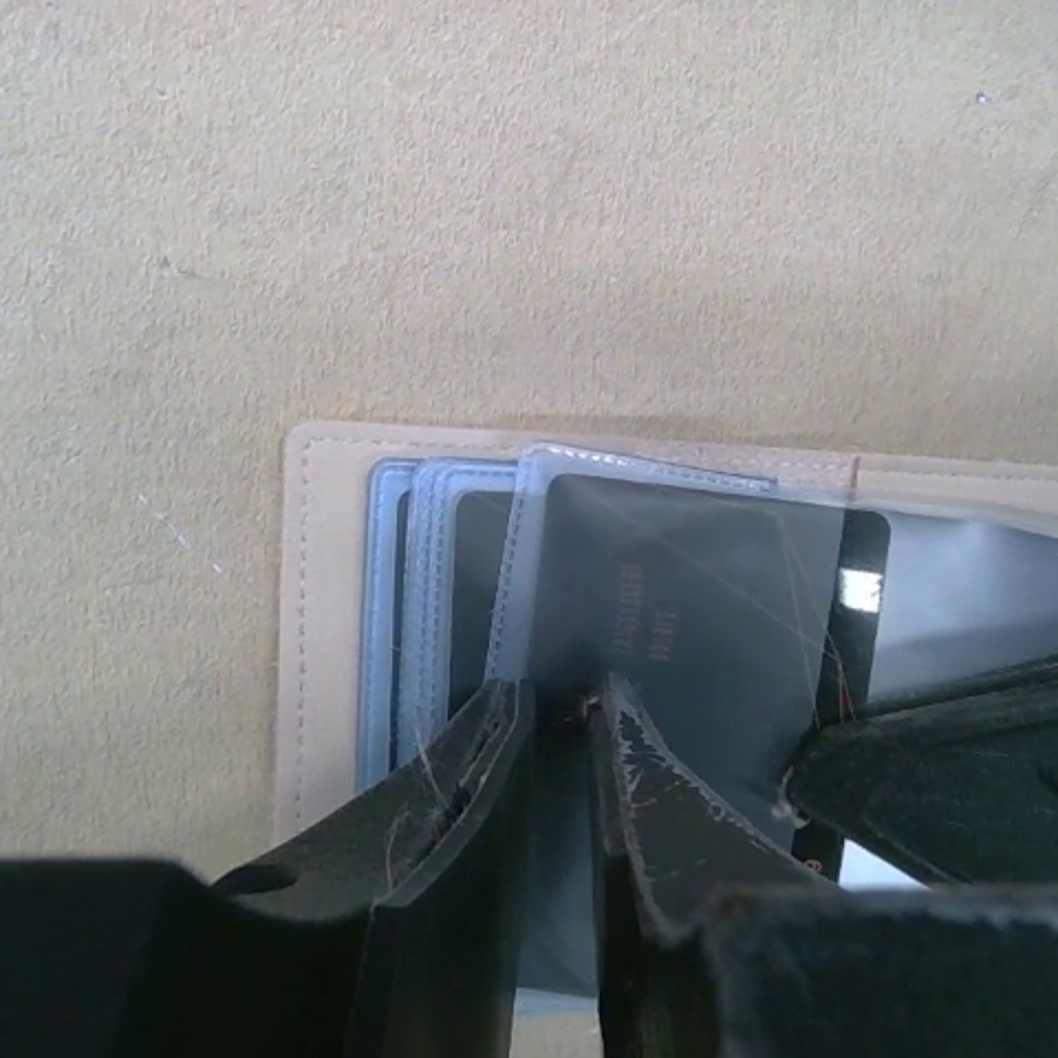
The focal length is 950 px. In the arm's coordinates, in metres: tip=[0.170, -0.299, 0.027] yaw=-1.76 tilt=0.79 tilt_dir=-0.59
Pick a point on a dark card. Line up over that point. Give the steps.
Dark card: pixel (695, 585)
Where the gripper would land: (540, 684)
Gap right in the picture ≈ 0.028 m
Gap up in the picture ≈ 0.015 m
Picture right, in the arm's axes = (cos(yaw), sin(yaw)) = (cos(-1.76), sin(-1.76)) = (-0.188, -0.982)
Picture up, in the arm's axes = (-sin(yaw), cos(yaw)) = (0.982, -0.188)
Move = gap right · picture right + gap up · picture up = 0.028 · (-0.188, -0.982) + 0.015 · (0.982, -0.188) = (0.009, -0.030) m
Goal = tip + move = (0.170, -0.299) + (0.009, -0.030) = (0.179, -0.329) m
Length of the move = √(0.009² + (-0.030)²) = 0.031 m
Lined up to begin with (within 0.02 m)? 0.031 ≥ 0.02, so no
